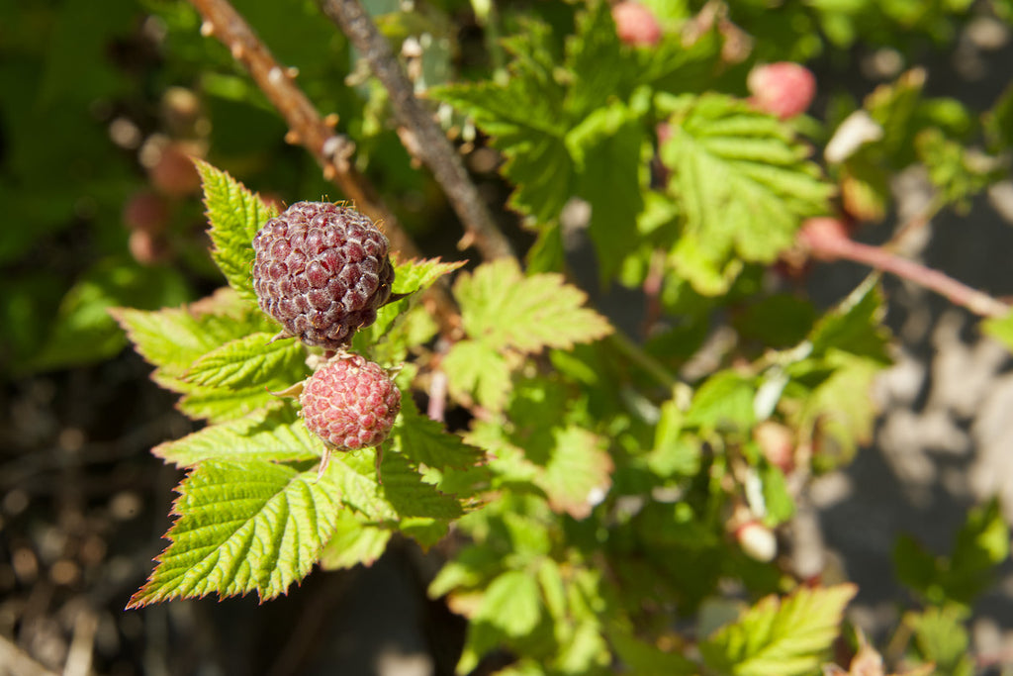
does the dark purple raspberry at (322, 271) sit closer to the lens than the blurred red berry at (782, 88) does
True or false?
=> true
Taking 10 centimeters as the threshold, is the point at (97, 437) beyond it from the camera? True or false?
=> true
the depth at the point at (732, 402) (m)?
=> 0.142 meters
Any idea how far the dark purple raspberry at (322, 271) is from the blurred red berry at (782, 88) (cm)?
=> 9.8 centimeters
